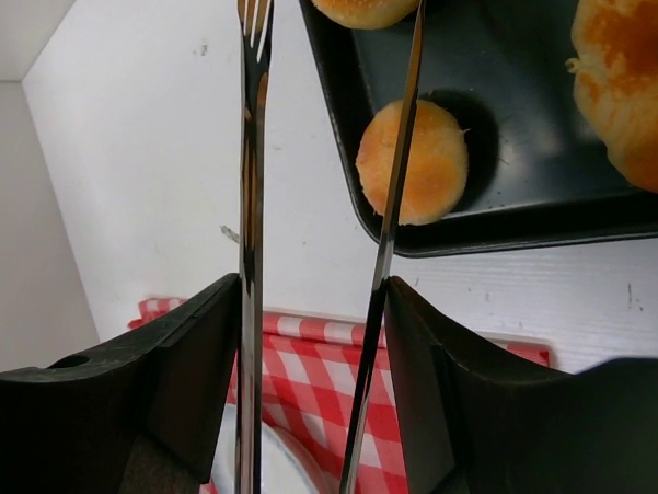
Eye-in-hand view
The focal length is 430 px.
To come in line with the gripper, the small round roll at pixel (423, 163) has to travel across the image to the left.
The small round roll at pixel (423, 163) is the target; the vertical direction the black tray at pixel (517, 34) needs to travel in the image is down.
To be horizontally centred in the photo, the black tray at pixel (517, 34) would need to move left.
